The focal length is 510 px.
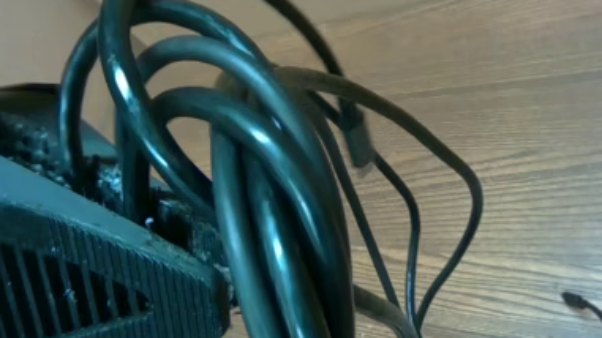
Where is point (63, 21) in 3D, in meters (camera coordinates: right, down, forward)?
(-0.447, -0.279, 1.025)

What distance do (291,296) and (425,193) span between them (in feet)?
1.669

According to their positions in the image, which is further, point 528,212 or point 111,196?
point 528,212

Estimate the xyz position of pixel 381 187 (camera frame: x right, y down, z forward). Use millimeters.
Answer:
(94, 21, 590)

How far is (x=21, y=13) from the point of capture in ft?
3.172

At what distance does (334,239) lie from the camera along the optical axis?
0.219ft

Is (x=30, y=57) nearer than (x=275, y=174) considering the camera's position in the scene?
No

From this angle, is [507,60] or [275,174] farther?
[507,60]

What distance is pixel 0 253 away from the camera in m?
0.106

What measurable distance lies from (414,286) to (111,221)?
43.6cm

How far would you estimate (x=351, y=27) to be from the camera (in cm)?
78.6

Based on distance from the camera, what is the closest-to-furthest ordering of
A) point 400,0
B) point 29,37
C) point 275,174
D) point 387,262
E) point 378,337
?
point 275,174 < point 378,337 < point 387,262 < point 400,0 < point 29,37

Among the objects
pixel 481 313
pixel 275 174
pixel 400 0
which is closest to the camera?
pixel 275 174

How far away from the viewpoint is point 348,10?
793mm

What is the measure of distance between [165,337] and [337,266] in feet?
0.179

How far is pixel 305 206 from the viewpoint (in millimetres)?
67

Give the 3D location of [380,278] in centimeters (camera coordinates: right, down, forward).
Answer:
(8.2, 11.4, 52.2)

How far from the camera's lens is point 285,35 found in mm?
875

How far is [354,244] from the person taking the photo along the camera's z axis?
56.5 cm

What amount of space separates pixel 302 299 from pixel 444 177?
20.12 inches

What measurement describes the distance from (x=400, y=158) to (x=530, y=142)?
5.81 inches

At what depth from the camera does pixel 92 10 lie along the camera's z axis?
41.86 inches

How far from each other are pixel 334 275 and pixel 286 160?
0.054 feet
